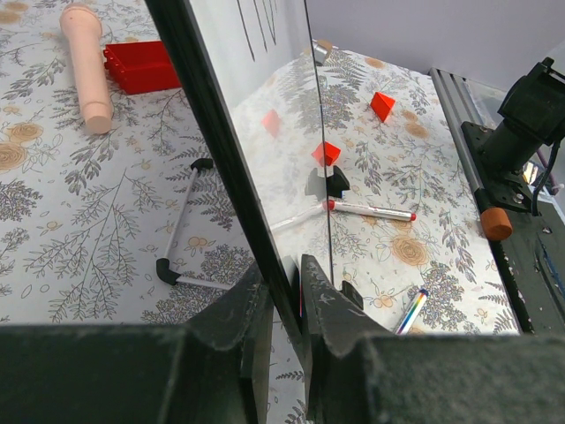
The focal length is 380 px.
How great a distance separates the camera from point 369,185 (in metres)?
0.465

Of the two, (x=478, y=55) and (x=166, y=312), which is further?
(x=478, y=55)

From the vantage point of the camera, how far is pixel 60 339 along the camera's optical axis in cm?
3.3

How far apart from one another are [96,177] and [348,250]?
0.257 metres

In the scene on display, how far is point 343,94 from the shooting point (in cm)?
61.1

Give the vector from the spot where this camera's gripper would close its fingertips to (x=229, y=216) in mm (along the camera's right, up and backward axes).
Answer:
(-54, 15, -227)

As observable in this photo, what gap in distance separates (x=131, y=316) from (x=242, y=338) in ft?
0.810

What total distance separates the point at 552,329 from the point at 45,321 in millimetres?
455

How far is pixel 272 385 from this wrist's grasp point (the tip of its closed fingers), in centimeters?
16.4

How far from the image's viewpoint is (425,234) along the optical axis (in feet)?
1.402

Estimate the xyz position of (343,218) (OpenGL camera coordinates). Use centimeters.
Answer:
(6.7, -0.7, -41.4)

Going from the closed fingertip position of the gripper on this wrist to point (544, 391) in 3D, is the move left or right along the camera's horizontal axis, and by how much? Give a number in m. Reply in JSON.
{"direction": "right", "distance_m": 0.020}

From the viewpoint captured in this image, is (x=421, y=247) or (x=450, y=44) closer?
(x=421, y=247)

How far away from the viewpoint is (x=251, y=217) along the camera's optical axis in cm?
9.1

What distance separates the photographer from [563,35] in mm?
719

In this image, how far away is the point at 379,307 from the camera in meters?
0.344

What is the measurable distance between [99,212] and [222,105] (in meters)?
0.311

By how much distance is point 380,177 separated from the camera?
18.89 inches

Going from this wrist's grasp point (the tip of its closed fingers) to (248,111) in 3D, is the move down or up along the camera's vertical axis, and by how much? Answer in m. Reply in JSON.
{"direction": "up", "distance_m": 0.044}

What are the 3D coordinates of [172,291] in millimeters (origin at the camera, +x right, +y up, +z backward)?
(-88, -64, -307)

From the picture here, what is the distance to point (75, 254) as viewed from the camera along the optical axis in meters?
0.309

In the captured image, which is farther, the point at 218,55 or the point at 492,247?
the point at 492,247

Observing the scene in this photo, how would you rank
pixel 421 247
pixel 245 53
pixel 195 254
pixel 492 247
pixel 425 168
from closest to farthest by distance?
pixel 245 53 < pixel 195 254 < pixel 421 247 < pixel 492 247 < pixel 425 168

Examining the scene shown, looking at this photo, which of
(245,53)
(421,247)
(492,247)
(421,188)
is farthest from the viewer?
(421,188)

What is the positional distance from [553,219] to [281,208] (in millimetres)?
538

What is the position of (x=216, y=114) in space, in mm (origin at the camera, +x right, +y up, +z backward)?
(-12, 18, -73)

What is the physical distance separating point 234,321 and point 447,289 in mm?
351
